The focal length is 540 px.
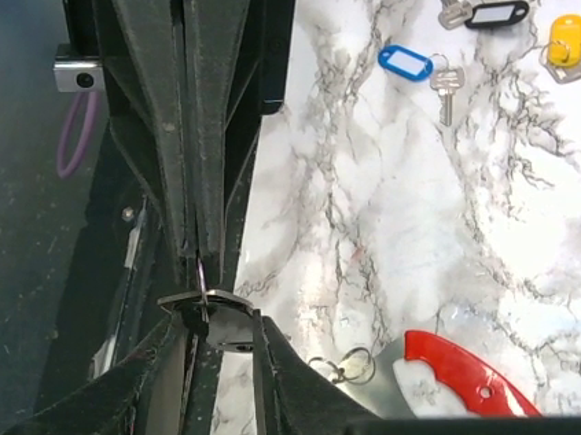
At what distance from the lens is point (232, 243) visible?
42.3 centimetres

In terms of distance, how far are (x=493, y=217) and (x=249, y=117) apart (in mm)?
251

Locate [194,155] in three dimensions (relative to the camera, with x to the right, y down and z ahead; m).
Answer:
(-0.023, -0.015, 0.131)

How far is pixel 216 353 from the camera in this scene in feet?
1.273

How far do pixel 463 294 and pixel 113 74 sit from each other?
276 mm

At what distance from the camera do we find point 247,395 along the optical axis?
36.7cm

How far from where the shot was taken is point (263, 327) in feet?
0.435

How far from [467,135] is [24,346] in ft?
1.283

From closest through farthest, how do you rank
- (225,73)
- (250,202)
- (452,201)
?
(225,73) → (452,201) → (250,202)

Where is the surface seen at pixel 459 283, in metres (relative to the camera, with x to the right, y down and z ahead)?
(0.111, 0.044, 0.365)

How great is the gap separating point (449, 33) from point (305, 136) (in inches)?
5.55

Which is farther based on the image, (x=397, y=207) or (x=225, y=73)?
(x=397, y=207)

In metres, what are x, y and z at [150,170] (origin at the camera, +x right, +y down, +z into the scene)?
(-0.043, -0.014, 0.162)

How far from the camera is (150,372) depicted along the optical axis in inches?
3.89

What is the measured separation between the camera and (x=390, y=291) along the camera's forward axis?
374mm

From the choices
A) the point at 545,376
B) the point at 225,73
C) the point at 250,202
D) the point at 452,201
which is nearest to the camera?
the point at 225,73

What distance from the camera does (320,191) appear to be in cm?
42.3

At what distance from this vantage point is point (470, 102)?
424 mm

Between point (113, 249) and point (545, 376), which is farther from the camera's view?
point (113, 249)

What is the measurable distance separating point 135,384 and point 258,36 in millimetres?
109

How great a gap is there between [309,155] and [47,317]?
257mm

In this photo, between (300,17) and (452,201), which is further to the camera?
(300,17)

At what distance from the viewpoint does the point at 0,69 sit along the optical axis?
594 millimetres
